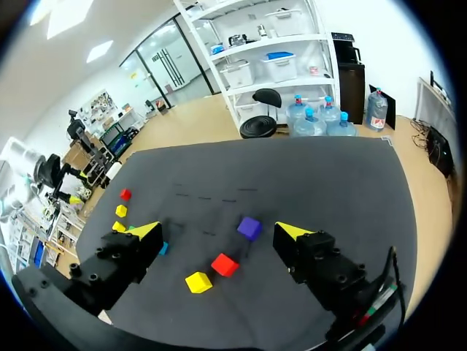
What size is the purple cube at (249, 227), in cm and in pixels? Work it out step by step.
Physical span ≈ 3.4 cm
Edge pixels: (244, 236), (255, 219)
Span in pixels = √((255 − 244)² + (236 − 219)²) = 20 px
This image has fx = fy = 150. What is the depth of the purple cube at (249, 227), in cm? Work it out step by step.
Depth = focal length × physical span / span in pixels = 150 × 3.4 / 20 = 25.5 cm
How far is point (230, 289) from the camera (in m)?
0.206
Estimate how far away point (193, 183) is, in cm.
42.2
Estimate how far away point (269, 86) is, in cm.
122.7
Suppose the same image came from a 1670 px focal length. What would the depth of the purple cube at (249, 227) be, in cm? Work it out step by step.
Depth = focal length × physical span / span in pixels = 1670 × 3.4 / 20 = 283.9 cm
